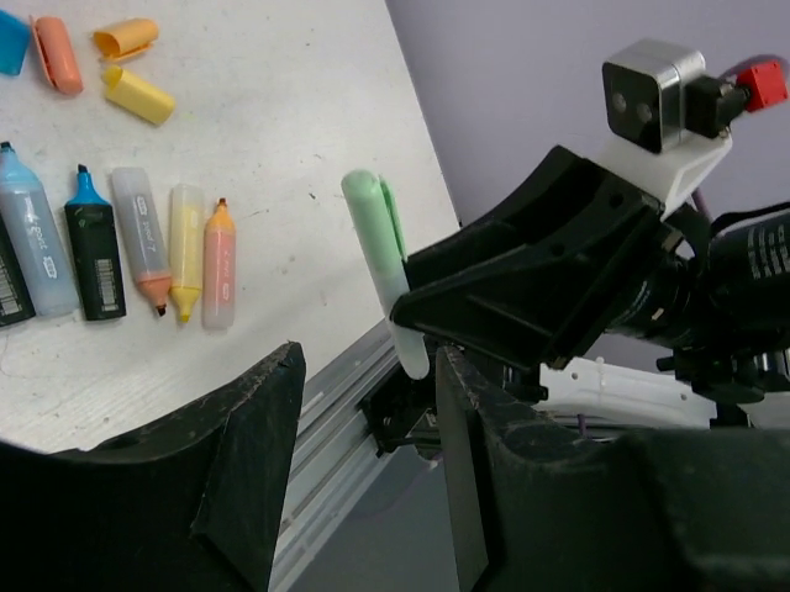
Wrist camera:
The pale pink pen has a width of 2 cm.
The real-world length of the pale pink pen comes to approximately 10 cm.
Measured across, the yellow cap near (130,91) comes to 2 cm.
